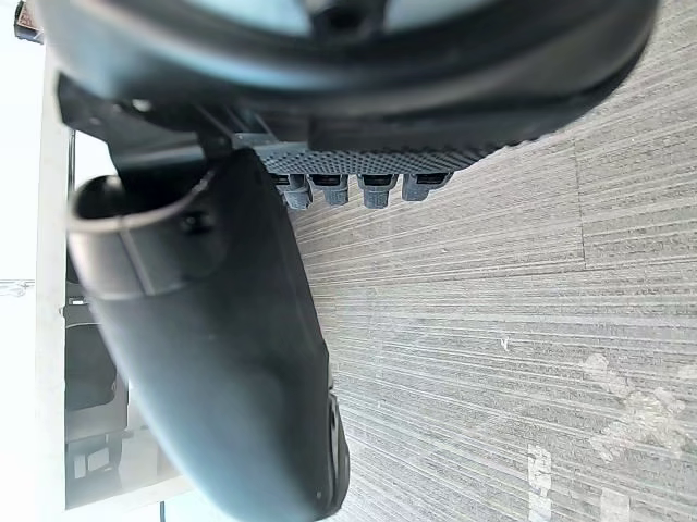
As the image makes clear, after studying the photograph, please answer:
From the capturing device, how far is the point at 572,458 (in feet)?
1.88

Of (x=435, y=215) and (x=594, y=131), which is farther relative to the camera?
(x=435, y=215)

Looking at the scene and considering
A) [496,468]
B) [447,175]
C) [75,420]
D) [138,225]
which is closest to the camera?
[138,225]

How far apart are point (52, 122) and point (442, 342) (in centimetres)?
107.0

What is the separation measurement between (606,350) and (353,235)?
682mm

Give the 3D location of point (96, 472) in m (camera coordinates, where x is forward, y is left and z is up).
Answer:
(0.894, 0.707, -0.564)

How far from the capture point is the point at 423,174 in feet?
0.39

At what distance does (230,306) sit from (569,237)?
66.4cm

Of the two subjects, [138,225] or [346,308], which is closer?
[138,225]

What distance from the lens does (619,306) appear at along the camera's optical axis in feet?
1.73

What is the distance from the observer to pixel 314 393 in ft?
0.22

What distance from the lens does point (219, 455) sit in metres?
0.06

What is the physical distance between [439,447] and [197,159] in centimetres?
88.2

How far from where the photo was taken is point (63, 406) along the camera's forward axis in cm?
76.5

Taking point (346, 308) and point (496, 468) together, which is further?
point (346, 308)

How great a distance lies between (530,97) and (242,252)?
61 mm

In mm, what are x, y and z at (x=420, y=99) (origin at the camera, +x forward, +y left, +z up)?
(57, -12, 29)

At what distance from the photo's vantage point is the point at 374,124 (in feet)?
0.20

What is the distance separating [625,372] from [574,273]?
0.17 meters

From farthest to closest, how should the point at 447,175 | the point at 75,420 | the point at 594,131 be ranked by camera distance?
the point at 75,420 > the point at 594,131 > the point at 447,175

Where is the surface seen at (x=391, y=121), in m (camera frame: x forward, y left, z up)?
(0.061, -0.007, 0.027)

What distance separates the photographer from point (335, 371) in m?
1.09

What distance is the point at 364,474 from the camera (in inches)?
38.51
